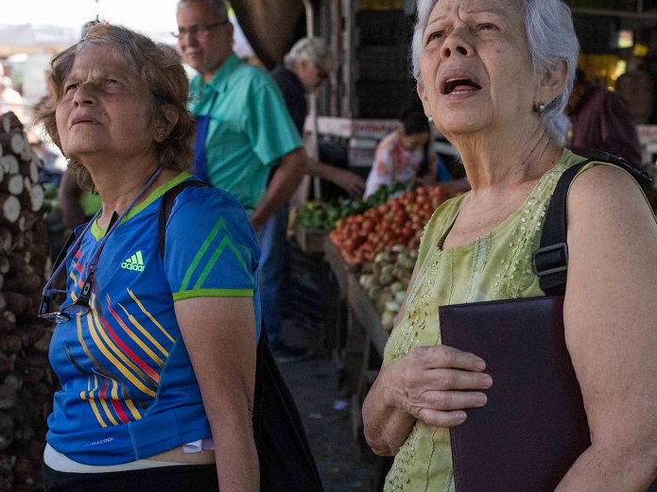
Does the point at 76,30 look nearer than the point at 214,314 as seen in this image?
No

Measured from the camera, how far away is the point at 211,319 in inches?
82.6

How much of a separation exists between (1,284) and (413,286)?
230cm

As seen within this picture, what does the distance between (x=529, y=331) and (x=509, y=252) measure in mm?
172

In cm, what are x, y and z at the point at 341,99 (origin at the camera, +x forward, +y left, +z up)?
(1049, -14, 141)

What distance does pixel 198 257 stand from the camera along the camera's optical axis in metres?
2.12

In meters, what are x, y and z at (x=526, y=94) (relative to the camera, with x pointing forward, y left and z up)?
(1.72, -0.32, 0.24)

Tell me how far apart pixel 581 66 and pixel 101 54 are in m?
7.82

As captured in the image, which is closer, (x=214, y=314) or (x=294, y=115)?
(x=214, y=314)

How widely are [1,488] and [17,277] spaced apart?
0.93 meters

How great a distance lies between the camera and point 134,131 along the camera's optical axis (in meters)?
2.29

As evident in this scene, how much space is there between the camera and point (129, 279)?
2152 millimetres

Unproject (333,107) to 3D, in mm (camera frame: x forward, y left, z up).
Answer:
(11003, -57, 1401)

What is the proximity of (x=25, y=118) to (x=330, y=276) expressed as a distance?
17.2 m

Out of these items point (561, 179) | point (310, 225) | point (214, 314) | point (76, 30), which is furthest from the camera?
point (76, 30)

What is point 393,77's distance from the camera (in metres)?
9.86

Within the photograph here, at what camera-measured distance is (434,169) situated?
8.54 metres

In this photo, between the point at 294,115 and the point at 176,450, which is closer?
the point at 176,450

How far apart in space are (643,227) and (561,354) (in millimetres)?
217

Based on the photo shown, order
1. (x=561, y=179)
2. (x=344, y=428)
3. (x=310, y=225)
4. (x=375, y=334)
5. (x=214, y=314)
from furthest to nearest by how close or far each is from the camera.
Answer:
1. (x=310, y=225)
2. (x=344, y=428)
3. (x=375, y=334)
4. (x=214, y=314)
5. (x=561, y=179)

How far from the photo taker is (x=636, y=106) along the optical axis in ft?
32.6

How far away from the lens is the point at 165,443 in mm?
2144

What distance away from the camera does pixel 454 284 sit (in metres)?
1.70
